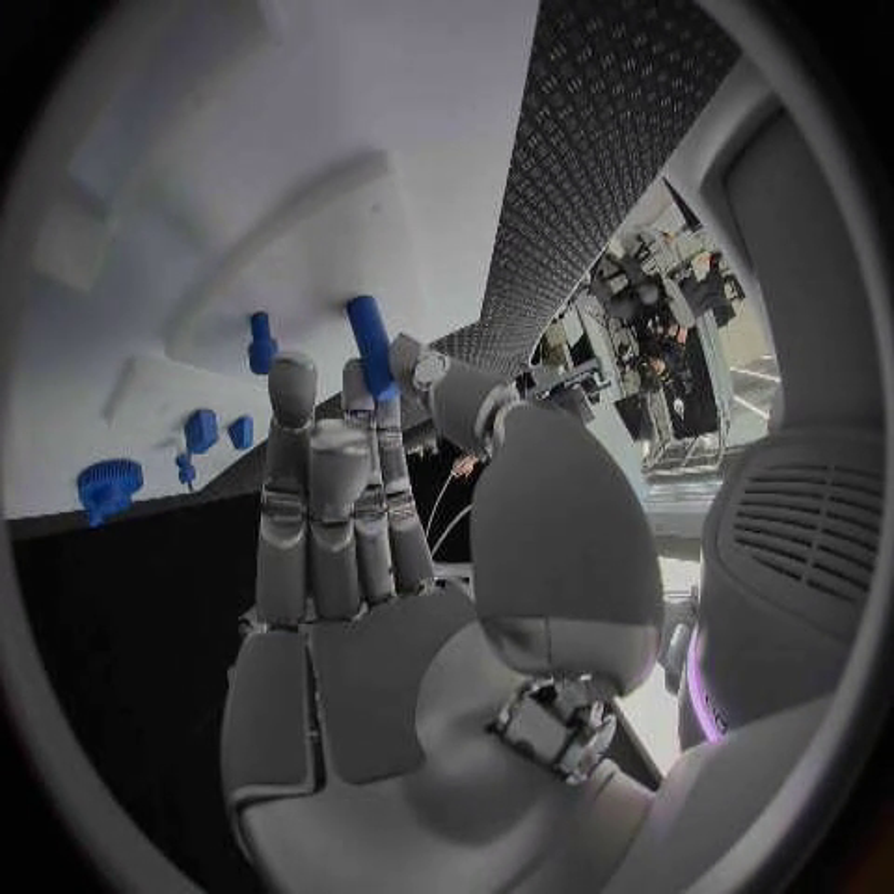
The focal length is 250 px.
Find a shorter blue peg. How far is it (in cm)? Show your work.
Position in the image: (259, 339)
Endpoints: (263, 311), (263, 375)
Apparent size = 375 − 311 = 64 px
Physical size ≈ 2.3 cm
Distance from the camera = focal length × physical size / apparent size = 250 × 2.3 / 64 = 9.0 cm
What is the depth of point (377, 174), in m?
0.064
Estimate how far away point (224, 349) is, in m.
0.089
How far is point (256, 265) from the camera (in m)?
0.066
